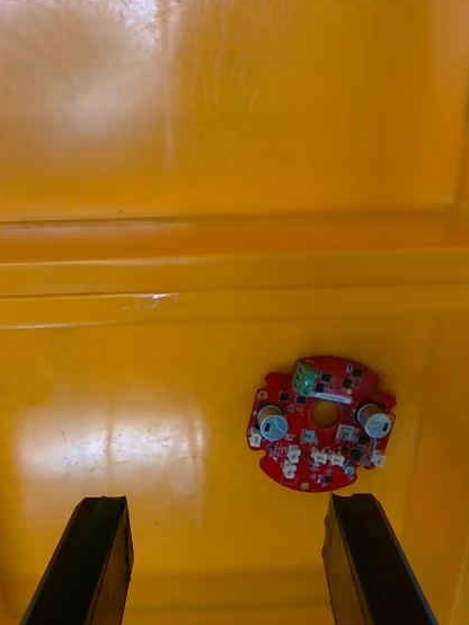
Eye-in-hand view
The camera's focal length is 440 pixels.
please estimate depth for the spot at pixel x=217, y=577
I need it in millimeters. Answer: 337 millimeters
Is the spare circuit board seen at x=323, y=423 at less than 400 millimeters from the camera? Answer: yes
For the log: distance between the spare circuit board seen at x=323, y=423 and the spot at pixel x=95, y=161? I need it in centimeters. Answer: 20.3 centimeters
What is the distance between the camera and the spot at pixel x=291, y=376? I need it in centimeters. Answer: 27.1 centimeters
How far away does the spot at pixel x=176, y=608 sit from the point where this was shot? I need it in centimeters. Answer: 34.8 centimeters
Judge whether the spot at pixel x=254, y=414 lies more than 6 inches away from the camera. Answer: yes
